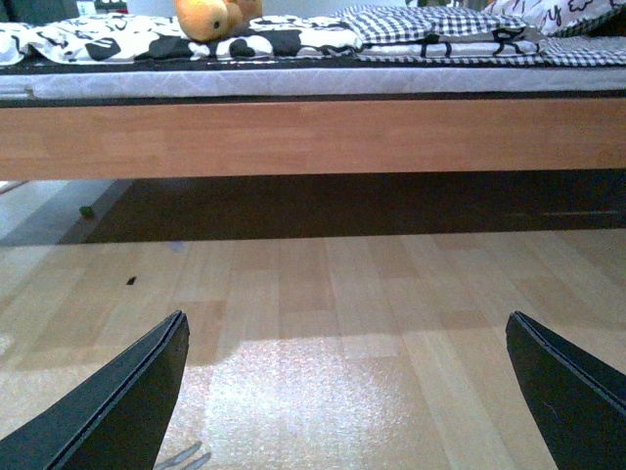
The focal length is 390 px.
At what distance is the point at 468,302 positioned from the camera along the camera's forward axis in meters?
0.943

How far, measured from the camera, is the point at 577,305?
923 mm

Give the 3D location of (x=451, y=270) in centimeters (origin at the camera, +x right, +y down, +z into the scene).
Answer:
(37.2, 8.6, 104.7)

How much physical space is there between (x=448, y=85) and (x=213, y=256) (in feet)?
2.447

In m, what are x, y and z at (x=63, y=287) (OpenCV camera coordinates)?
(-0.643, 0.125, 0.991)

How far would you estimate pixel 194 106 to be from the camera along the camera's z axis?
838mm

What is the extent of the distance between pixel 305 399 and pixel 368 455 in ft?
0.495

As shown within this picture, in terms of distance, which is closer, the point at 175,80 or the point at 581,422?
the point at 581,422

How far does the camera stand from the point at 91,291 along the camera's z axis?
98.0 centimetres

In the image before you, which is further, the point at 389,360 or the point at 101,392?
the point at 389,360

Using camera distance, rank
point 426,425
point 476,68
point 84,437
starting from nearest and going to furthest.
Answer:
point 84,437 → point 426,425 → point 476,68

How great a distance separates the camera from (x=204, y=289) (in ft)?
3.249

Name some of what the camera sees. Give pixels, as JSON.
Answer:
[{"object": "toy", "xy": [207, 16]}]

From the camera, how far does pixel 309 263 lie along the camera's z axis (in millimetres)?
1078

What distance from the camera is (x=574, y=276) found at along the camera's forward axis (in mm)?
1014

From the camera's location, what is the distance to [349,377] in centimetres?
75.6

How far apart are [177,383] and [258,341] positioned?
2.555ft

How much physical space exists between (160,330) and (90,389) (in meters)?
0.020
